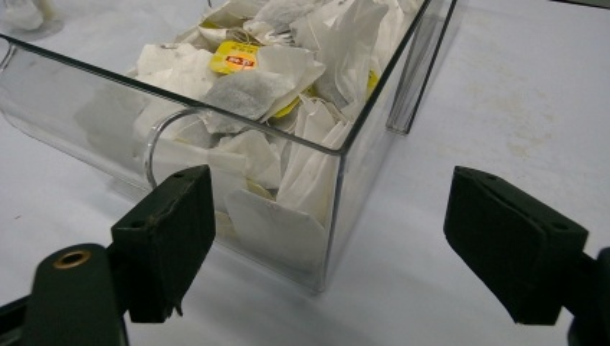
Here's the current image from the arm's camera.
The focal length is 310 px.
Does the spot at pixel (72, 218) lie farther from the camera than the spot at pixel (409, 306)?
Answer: yes
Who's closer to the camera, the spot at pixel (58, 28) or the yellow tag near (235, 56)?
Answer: yellow tag near (235, 56)
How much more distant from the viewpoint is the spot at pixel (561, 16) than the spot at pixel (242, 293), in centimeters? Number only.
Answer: 18.7
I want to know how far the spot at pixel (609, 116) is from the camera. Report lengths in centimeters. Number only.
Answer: 22.6
